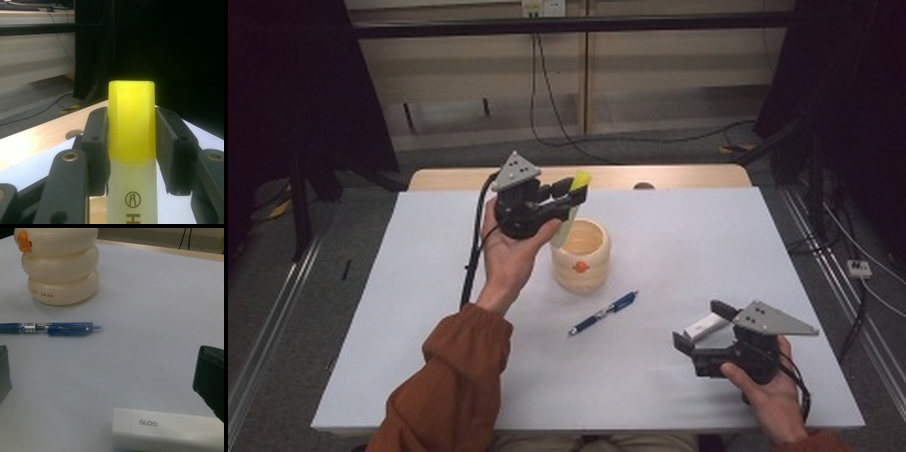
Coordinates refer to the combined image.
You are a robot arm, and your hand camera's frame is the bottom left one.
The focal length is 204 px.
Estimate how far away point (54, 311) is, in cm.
26.4
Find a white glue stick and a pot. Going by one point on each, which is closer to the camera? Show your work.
White glue stick: at (165, 433), depth ≈ 11.5 cm
Pot: at (60, 270), depth ≈ 23.7 cm
Comparison: 11.5 < 23.7
Closer: white glue stick
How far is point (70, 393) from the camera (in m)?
0.166
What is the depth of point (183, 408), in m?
0.148
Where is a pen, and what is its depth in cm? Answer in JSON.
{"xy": [39, 328], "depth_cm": 22.7}
